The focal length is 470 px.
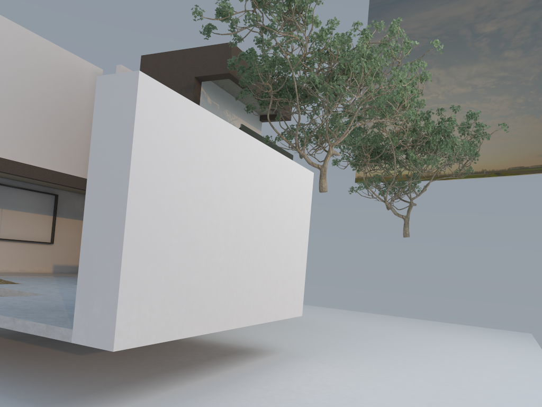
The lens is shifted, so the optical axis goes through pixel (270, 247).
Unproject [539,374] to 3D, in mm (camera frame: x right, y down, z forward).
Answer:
(4442, 2092, 7728)

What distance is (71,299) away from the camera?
6.32 metres

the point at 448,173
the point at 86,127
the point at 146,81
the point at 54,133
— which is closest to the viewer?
the point at 146,81

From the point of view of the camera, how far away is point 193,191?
15.5 ft

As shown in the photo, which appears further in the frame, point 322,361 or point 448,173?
point 448,173

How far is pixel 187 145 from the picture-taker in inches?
181

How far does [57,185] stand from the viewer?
11.4 meters

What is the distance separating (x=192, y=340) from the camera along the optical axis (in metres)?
8.14

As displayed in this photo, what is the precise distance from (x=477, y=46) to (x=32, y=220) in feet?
59.0

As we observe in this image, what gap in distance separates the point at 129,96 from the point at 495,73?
18689mm

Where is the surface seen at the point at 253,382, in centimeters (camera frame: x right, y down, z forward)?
(-22, 165, 572)

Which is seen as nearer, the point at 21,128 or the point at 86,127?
the point at 21,128

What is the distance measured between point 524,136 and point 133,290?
17914 mm

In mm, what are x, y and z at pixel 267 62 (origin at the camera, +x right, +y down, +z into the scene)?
(-64, -3449, 8700)

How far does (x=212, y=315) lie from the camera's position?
5.20m

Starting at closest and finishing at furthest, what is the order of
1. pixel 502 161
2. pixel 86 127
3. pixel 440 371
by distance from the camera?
pixel 440 371 → pixel 86 127 → pixel 502 161

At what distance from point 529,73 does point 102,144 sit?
18.5m

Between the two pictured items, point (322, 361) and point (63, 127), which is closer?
point (322, 361)

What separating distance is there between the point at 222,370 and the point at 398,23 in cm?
639

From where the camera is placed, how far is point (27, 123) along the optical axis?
11314 millimetres

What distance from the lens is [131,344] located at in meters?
4.05

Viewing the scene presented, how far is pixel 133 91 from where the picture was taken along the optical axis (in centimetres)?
395

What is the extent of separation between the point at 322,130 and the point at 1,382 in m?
7.71
